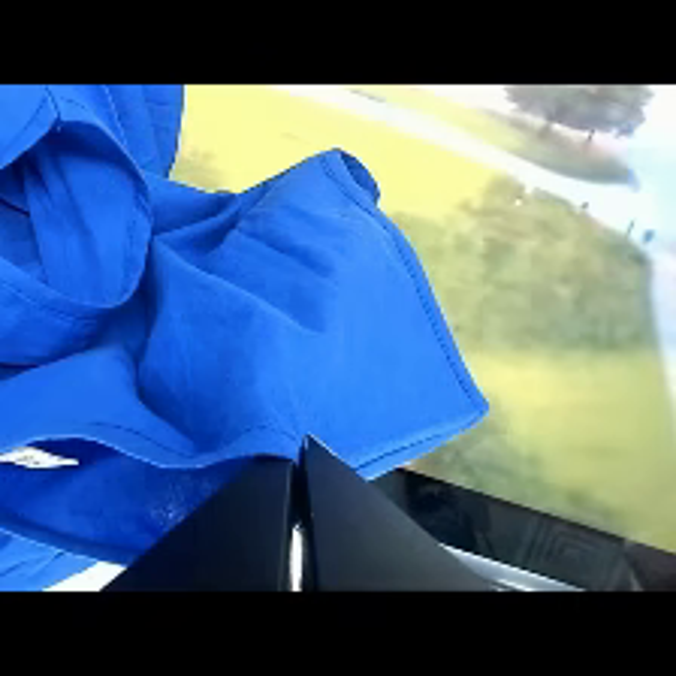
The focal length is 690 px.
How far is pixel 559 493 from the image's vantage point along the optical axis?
14.83 inches

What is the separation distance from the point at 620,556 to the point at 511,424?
0.092 m

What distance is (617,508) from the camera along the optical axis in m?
0.375

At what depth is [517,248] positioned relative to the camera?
1.168 feet

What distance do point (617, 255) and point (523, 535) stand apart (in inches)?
6.12

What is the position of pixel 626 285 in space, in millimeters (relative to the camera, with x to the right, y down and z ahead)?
(168, -45, 351)

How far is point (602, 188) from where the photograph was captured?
1.126 feet

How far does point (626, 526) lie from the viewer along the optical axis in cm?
37.6

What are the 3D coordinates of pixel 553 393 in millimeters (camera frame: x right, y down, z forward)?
(138, 10, 368)

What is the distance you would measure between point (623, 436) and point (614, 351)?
0.151ft

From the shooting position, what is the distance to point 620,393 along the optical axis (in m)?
0.363

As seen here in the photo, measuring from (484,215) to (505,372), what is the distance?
0.272 feet

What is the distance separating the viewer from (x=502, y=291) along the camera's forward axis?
0.361 metres

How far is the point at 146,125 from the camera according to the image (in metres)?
0.345

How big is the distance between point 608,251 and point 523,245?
41 mm

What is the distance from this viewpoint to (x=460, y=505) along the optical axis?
380 millimetres

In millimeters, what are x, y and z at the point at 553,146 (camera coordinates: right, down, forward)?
(128, -113, 343)

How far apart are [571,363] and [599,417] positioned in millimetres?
33
